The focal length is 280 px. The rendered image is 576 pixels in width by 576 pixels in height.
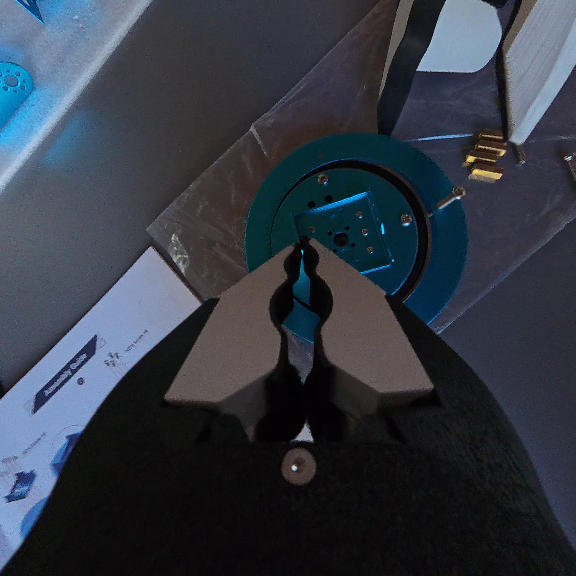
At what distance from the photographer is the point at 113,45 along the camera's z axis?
0.208m

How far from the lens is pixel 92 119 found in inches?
8.41

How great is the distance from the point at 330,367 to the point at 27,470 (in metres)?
0.258

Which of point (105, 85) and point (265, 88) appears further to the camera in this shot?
point (105, 85)

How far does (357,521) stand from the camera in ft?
0.149

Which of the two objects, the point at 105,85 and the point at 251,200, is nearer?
the point at 251,200

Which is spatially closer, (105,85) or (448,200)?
(448,200)

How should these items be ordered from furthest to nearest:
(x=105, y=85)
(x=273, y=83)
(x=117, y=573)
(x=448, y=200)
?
(x=105, y=85), (x=273, y=83), (x=448, y=200), (x=117, y=573)

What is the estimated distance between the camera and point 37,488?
21.4 centimetres

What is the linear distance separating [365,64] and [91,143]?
0.203 m

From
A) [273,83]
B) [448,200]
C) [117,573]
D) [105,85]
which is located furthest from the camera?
[105,85]

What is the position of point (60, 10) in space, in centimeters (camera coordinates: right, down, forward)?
(-17.3, -21.4, 21.5)

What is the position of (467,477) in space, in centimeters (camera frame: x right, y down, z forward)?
(3.1, 3.3, 4.9)

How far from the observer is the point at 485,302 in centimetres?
15.4

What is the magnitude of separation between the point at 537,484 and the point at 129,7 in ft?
1.075

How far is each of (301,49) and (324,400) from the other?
0.737 ft

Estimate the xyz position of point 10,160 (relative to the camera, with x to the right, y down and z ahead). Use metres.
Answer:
(-0.209, -0.098, 0.223)

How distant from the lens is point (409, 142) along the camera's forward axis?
162 millimetres

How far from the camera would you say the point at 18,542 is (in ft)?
0.705

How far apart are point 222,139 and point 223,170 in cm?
2.2

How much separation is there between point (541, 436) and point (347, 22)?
0.271m

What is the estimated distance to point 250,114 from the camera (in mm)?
186

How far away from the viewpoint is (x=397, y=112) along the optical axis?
0.152m
